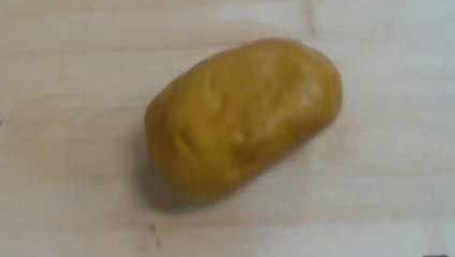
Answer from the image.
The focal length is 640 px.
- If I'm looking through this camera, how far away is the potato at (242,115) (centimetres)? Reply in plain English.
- The camera is 27.0 cm from the potato at (242,115).
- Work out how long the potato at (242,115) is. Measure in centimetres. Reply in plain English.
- Estimated 8.9 cm.
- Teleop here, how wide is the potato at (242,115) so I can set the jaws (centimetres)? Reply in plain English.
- 5.4 cm
